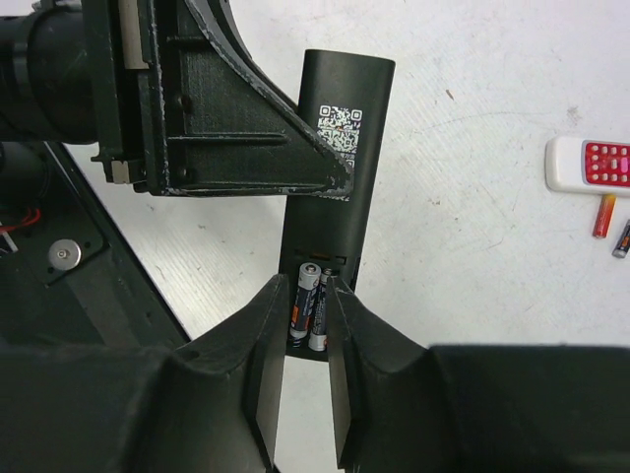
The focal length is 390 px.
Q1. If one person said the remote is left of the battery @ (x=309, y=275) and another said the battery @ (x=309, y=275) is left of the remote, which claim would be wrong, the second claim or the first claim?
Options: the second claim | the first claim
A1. the first claim

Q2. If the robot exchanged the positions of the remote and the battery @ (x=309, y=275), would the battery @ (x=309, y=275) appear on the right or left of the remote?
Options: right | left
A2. right

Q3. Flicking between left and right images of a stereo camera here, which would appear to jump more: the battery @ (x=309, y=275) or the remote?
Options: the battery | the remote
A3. the battery

